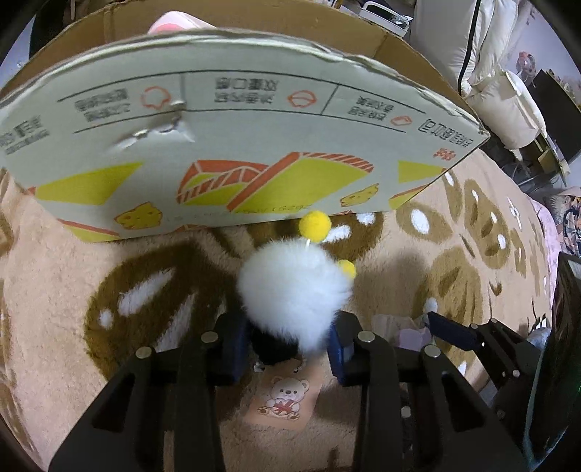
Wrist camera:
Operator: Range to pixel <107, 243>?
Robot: 10.9 cm.
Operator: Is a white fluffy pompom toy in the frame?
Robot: Yep.
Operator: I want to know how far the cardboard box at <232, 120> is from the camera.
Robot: 5.6 cm.
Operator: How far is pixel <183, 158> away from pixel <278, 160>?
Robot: 3.5 cm.
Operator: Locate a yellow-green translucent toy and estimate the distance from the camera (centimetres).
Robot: I can't tell, because I don't see any yellow-green translucent toy.
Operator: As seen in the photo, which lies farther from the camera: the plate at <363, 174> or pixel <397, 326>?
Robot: This photo doesn't show any plate.
